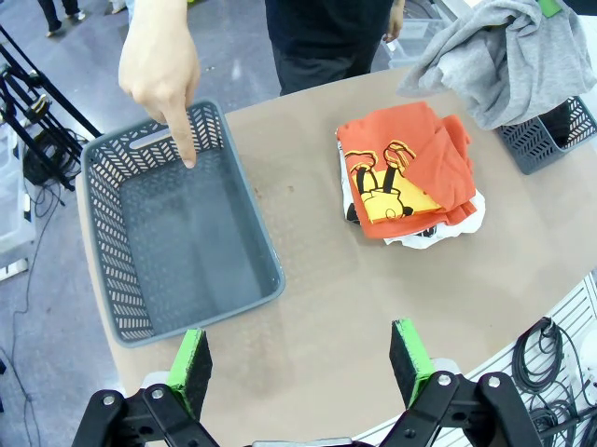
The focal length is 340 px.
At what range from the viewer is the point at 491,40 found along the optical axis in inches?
10.60

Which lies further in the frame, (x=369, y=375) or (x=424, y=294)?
(x=424, y=294)

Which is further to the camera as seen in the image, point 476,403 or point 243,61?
point 243,61

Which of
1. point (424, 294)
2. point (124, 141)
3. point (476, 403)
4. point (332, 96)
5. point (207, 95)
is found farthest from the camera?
point (207, 95)

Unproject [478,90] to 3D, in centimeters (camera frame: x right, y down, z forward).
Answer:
(19.7, -14.4, 30.6)

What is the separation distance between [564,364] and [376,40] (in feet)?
3.195

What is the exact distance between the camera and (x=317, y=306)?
49.9 centimetres

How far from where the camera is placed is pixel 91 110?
161.3 cm

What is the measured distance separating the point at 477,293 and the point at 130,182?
634 mm

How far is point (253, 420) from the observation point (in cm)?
44.1

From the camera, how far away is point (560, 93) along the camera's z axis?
249mm

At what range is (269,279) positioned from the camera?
1.620 feet

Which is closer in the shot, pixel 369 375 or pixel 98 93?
pixel 369 375

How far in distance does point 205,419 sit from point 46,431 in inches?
55.94

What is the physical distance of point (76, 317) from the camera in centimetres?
126.7

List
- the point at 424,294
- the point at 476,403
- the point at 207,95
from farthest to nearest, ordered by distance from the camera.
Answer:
the point at 207,95 → the point at 424,294 → the point at 476,403

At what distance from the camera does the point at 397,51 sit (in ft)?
5.497

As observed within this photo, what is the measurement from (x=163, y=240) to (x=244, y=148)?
0.211 metres

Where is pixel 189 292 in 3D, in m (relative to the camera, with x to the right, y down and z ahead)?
(-0.163, 0.105, 0.493)

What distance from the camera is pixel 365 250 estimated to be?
0.529 metres

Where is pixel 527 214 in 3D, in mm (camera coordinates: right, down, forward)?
(465, -19, 566)

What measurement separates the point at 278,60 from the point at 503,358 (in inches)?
35.94

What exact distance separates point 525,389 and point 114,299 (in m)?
0.839
